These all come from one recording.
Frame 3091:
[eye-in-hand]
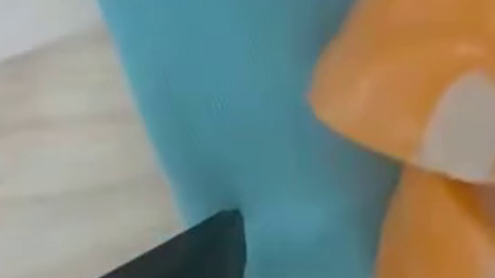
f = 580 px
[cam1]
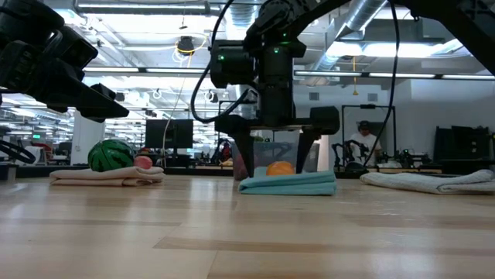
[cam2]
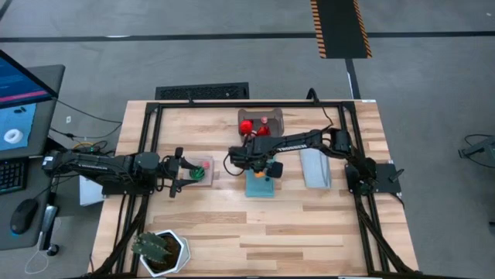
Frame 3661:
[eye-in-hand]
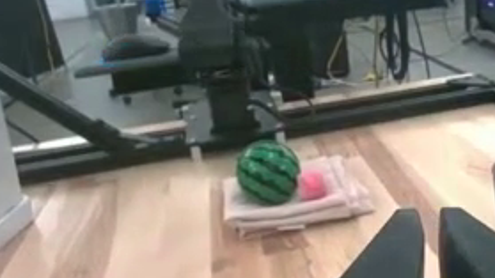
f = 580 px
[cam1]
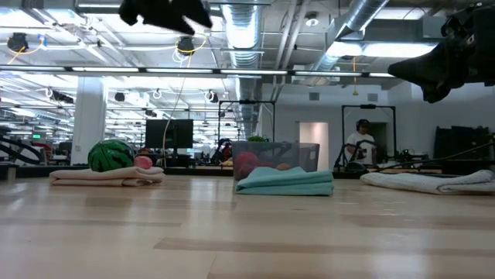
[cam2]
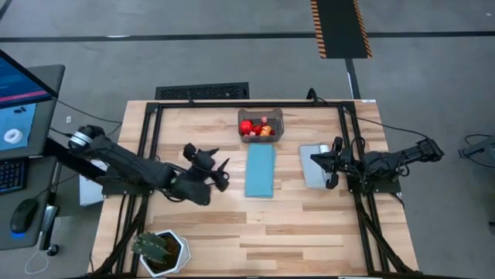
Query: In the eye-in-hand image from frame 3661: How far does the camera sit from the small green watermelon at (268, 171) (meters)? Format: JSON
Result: {"value_m": 0.540}
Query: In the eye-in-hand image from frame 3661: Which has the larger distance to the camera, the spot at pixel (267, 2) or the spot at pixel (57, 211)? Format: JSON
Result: {"value": "spot at pixel (267, 2)"}
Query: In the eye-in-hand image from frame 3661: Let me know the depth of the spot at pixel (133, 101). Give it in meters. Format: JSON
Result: {"value_m": 1.052}
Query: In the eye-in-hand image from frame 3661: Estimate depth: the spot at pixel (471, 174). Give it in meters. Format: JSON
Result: {"value_m": 0.567}
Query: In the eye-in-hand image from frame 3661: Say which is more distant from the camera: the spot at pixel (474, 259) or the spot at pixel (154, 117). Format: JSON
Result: {"value": "spot at pixel (154, 117)"}
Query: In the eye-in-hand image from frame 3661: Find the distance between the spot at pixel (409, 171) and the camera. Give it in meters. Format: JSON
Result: {"value_m": 0.599}
